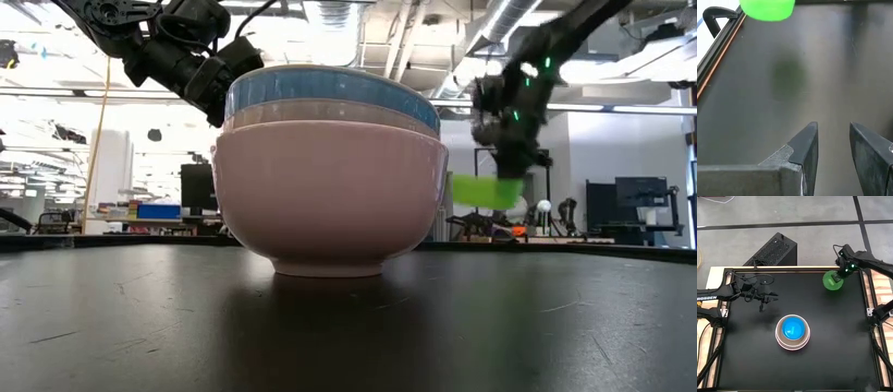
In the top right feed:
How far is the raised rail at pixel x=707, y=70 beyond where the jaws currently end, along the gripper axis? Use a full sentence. The remaining forward travel before the fingers are even with the raised rail at pixel x=707, y=70 is 255 millimetres.
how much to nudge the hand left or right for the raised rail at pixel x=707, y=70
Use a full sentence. Taken left-right from the claw, the raised rail at pixel x=707, y=70 is located 233 millimetres to the left.
